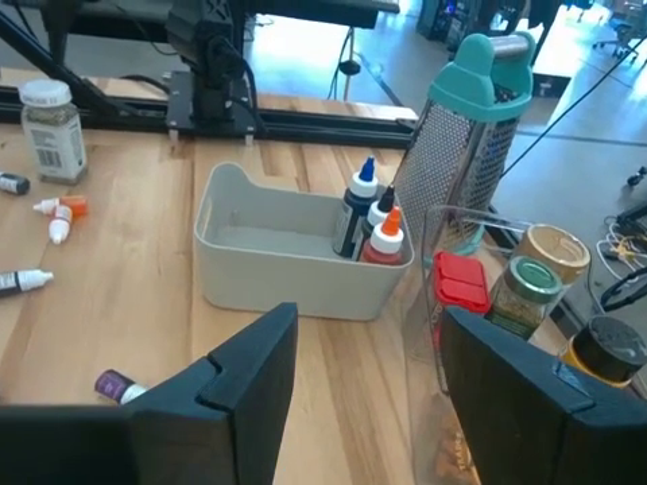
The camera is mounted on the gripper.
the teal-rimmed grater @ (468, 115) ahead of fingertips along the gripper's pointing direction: 35.0 cm
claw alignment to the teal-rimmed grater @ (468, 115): 11.8 cm to the right; 2.5 cm up
